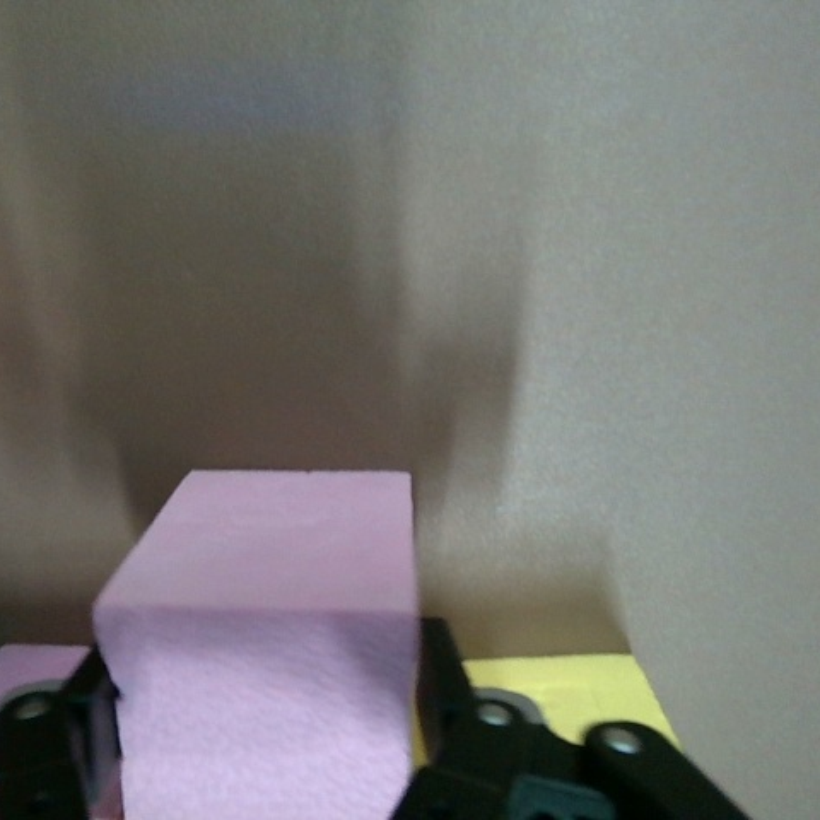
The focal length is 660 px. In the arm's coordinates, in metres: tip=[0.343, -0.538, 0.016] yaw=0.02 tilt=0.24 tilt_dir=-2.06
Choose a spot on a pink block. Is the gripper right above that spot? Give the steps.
Pink block: at (255, 624)
Going straight down, the gripper lands at: (281, 667)
Gap right in the image: about 0.003 m
Gap up in the image: about 0.037 m
Image right, in the arm's axes = (cos(yaw), sin(yaw)) = (cos(0.02), sin(0.02)) = (1.000, 0.020)
Image up, in the arm's axes = (-sin(yaw), cos(yaw)) = (-0.020, 1.000)
Move = gap right * image right + gap up * image up = 0.003 * (1.000, 0.020) + 0.037 * (-0.020, 1.000) = (0.002, 0.037) m
Target = tip + move = (0.343, -0.538) + (0.002, 0.037) = (0.345, -0.501) m
Length of the move = sqrt(0.002^2 + 0.037^2) = 0.037 m
Lined up (within 0.02 m)? 0.037 >= 0.02, so no
